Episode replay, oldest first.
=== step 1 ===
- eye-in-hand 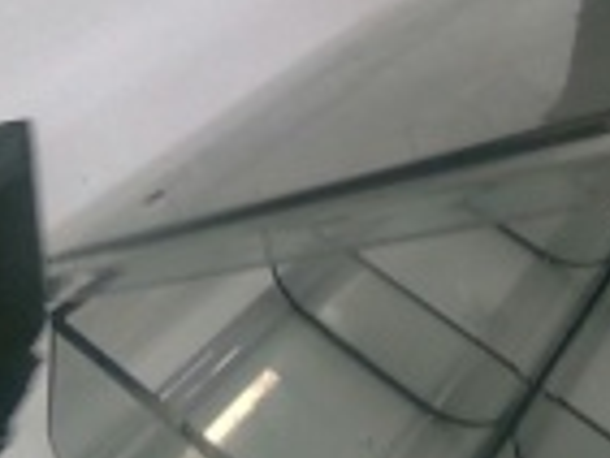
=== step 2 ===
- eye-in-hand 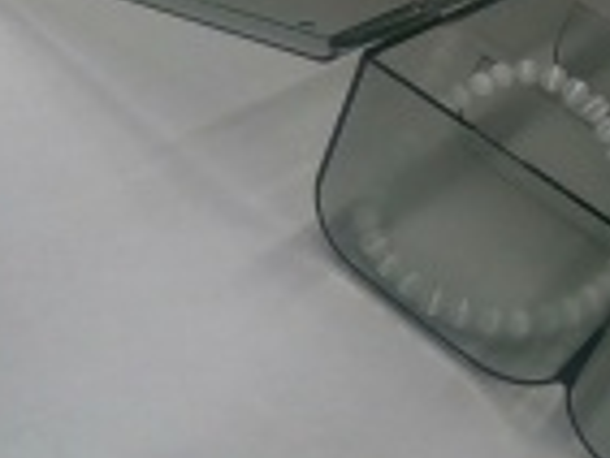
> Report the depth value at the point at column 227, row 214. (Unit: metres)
Approx. 0.194 m.
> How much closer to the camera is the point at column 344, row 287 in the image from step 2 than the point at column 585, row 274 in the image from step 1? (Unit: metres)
0.042 m.
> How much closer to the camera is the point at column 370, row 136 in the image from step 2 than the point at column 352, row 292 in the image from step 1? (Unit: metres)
0.034 m.
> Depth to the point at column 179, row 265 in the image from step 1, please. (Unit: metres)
Approx. 0.145 m.
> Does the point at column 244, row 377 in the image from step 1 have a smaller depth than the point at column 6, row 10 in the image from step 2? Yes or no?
Yes.
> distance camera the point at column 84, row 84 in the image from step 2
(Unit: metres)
Approx. 0.212 m.
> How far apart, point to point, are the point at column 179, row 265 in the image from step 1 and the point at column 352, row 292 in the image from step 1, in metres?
Approx. 0.074 m.
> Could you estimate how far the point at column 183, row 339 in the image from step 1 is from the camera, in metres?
Approx. 0.193 m.
